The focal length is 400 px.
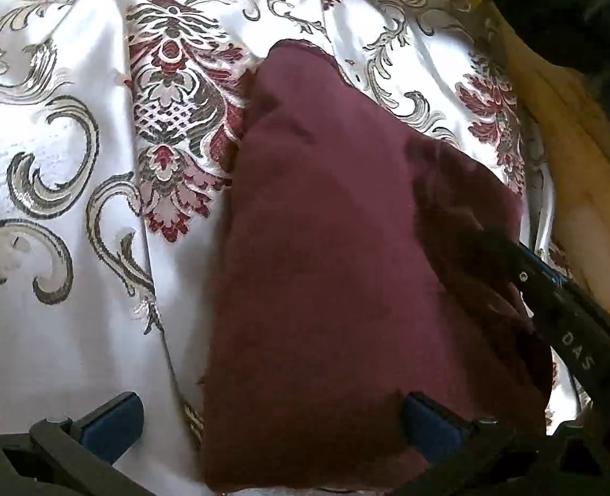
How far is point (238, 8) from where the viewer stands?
11.61 inches

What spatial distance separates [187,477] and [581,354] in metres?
0.177

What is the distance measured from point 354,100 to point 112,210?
0.177 meters

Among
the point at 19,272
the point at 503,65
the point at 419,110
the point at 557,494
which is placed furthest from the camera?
the point at 503,65

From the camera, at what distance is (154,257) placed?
189mm

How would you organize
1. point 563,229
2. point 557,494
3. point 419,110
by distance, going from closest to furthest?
point 557,494 < point 419,110 < point 563,229

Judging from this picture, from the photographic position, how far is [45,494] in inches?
1.97

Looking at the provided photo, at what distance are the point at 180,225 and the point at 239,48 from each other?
0.144 meters

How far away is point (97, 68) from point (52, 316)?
0.138 m

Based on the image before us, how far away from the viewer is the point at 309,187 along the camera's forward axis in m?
0.200

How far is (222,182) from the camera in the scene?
0.229 meters

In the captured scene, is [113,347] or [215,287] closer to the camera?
[113,347]

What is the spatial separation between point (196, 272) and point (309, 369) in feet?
0.284

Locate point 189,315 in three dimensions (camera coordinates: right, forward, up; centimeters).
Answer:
(-5.5, 18.4, -3.2)

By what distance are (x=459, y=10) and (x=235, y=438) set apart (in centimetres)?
49.9

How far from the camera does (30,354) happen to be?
13.0 cm

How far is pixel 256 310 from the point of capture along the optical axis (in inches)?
6.38

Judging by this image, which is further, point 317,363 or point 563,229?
point 563,229

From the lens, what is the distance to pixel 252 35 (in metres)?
0.289

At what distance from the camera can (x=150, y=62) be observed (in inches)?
8.38

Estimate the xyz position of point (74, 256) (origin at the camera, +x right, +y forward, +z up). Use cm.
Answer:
(-10.2, 15.7, -0.1)

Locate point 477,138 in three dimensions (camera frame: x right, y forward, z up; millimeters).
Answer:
(173, 366, 112)
